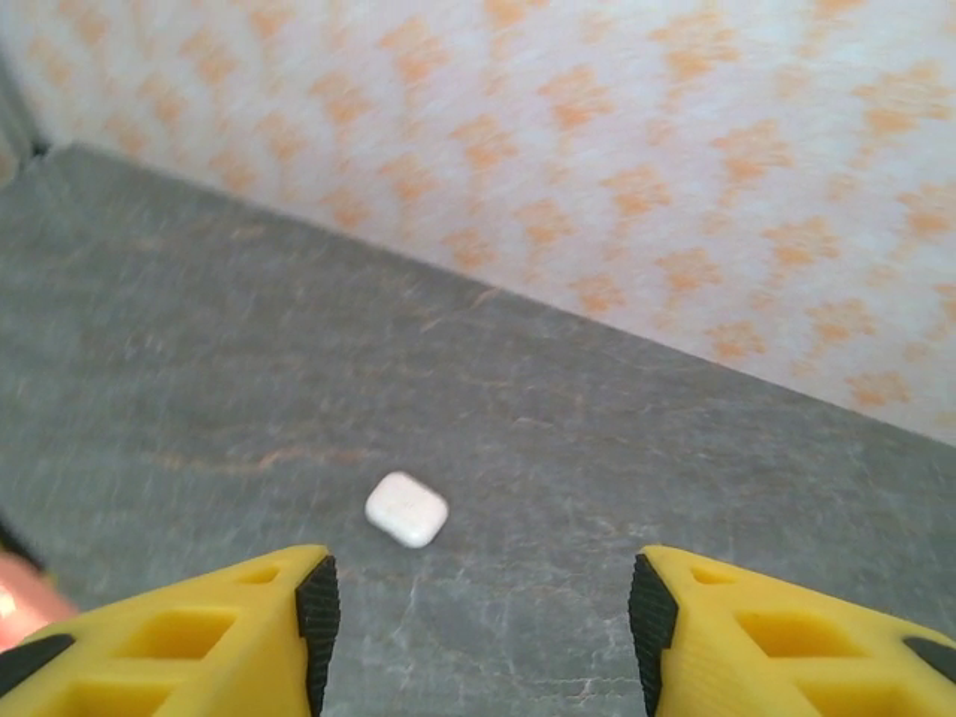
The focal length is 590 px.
- So how far away from us is the table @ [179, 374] in this picture? Give it in inches. Return JSON.
- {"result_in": 20.4}
- Find the real distance, not the image one, between the table and the white case @ [407, 508]. Give it in inches. Return JSON.
- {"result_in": 9.7}
- More than 1 in wide: is that true of the white case? Return JSON.
- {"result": true}
- depth of the white case
Give it in inches. Return JSON.
- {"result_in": 17.5}
